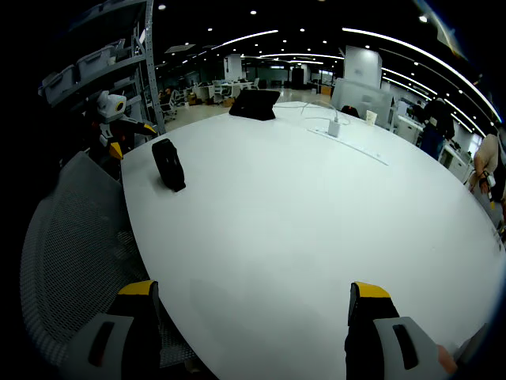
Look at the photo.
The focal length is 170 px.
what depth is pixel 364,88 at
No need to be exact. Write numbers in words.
Seventy-nine centimetres
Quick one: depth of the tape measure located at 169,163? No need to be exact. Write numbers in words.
Twenty-nine centimetres
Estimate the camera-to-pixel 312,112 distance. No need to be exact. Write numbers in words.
Sixty-five centimetres
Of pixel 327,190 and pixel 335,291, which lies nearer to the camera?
Pixel 335,291
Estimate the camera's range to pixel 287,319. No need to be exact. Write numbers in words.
Fourteen centimetres
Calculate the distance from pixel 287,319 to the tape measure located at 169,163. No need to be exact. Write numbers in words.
Thirty-two centimetres
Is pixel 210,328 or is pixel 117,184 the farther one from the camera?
Pixel 117,184
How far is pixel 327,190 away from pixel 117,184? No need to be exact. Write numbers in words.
Fifty centimetres
